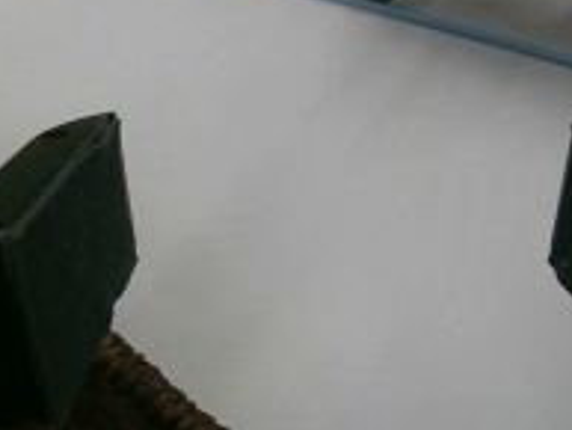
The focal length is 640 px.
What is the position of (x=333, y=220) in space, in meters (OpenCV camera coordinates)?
(0.021, 0.003, 0.275)

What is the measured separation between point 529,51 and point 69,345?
32.0cm

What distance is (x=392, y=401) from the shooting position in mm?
234

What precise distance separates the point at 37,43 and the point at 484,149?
0.731 ft

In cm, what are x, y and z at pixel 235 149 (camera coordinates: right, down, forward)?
(-2.2, -2.9, 29.1)

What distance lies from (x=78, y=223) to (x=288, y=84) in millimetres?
234

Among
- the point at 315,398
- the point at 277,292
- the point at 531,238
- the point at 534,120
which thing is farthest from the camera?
the point at 534,120

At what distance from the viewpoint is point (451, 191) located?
0.289 meters

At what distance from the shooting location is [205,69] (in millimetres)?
316

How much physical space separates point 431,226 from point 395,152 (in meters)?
0.042

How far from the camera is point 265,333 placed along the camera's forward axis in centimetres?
24.4

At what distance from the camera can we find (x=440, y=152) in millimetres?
301

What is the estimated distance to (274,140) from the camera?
0.295 m

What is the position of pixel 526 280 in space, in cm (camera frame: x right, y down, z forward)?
(10.2, 2.8, 26.7)

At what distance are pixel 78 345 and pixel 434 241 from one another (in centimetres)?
20.4

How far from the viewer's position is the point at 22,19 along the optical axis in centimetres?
32.4

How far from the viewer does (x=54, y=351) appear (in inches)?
3.36

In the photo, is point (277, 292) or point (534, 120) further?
point (534, 120)

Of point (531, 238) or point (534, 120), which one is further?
point (534, 120)

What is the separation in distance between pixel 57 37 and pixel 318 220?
0.530 ft

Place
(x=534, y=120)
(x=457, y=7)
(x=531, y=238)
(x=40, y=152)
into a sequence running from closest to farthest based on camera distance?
(x=40, y=152), (x=531, y=238), (x=534, y=120), (x=457, y=7)

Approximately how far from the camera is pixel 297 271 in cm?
26.0

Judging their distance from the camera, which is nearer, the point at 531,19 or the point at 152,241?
the point at 152,241
